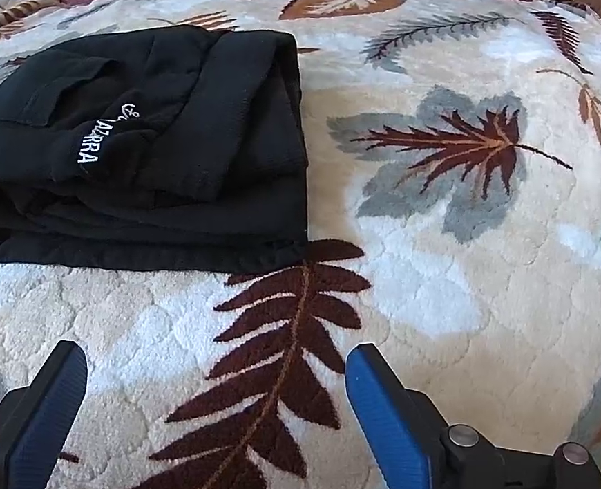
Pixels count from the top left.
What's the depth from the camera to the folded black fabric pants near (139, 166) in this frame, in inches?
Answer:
6.3 in
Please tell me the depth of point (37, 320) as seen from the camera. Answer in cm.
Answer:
14.9 cm
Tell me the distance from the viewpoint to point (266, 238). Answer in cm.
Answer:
17.5 cm
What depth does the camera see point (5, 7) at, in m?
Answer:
0.471 m
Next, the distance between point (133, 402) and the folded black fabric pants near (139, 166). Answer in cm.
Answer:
9.2 cm
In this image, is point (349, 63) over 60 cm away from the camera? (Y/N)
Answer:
N
